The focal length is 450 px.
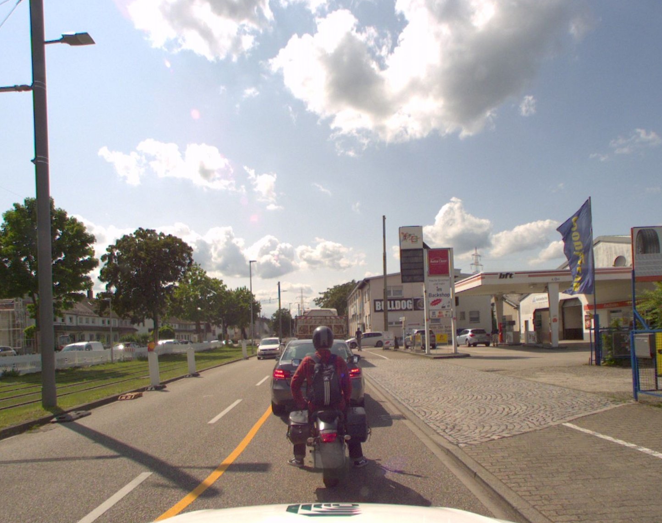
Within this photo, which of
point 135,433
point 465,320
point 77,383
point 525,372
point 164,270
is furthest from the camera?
point 465,320

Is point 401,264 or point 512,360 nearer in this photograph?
point 512,360

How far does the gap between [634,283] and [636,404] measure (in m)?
2.20

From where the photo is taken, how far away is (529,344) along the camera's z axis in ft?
103

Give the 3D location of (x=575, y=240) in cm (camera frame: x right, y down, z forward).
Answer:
(924, -68, 1751)

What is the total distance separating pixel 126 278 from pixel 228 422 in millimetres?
35850

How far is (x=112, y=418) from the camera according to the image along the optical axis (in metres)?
8.54

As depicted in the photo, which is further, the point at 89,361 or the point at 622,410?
the point at 89,361

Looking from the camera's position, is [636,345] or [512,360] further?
[512,360]

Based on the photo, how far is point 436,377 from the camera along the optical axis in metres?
13.7

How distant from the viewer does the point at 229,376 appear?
1719 cm

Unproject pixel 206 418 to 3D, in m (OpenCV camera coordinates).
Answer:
(-2.36, 2.92, 8.03)

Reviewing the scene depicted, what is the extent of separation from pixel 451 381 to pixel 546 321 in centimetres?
2044

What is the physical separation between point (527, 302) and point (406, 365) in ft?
114

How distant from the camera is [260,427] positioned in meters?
7.23

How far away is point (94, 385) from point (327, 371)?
14719mm

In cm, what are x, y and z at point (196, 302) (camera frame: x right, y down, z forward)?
(-1708, 527, 5594)

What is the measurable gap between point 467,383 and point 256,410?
6143mm

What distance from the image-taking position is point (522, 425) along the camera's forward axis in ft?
21.6

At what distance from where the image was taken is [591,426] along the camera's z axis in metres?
6.25

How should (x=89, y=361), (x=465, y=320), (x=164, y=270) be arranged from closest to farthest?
(x=89, y=361), (x=164, y=270), (x=465, y=320)

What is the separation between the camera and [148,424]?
778 cm

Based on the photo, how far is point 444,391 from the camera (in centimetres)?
1060
